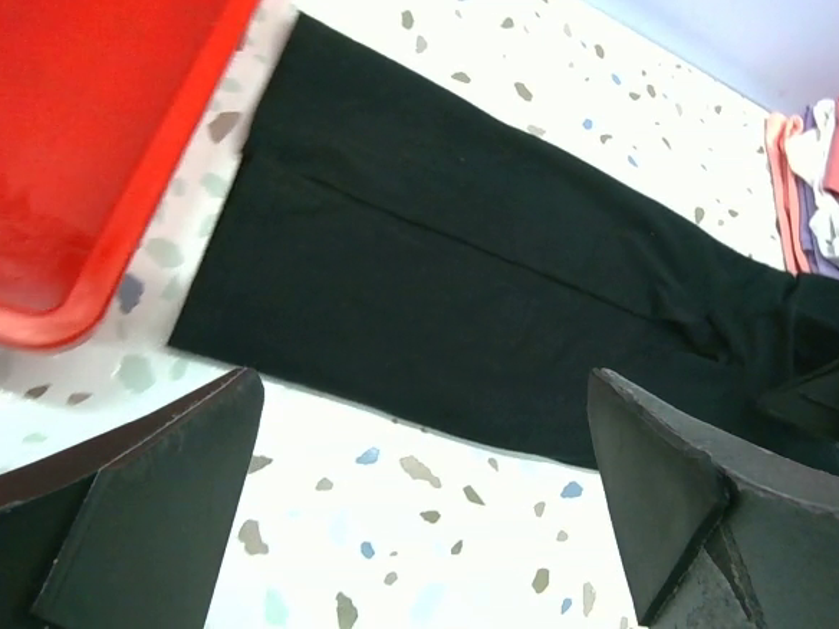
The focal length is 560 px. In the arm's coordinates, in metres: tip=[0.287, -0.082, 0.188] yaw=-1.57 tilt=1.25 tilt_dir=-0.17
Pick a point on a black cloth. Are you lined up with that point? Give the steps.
Black cloth: at (413, 262)
Where the gripper would land, going straight down: (278, 441)
Offset right in the picture ≈ 0.074 m
Offset up in the picture ≈ 0.117 m
Picture right, in the arm's axes = (cos(yaw), sin(yaw)) = (cos(-1.57), sin(-1.57)) = (0.001, -1.000)
Picture up, in the arm's axes = (-sin(yaw), cos(yaw)) = (1.000, 0.001)
Move = offset right × picture right + offset up × picture up = 0.074 × (0.001, -1.000) + 0.117 × (1.000, 0.001) = (0.117, -0.074) m
New position = tip + move = (0.287, -0.082) + (0.117, -0.074) = (0.404, -0.156) m
Length of the move = √(0.117² + (-0.074)²) = 0.138 m
Lined up (within 0.02 m)? 0.138 ≥ 0.02, so no
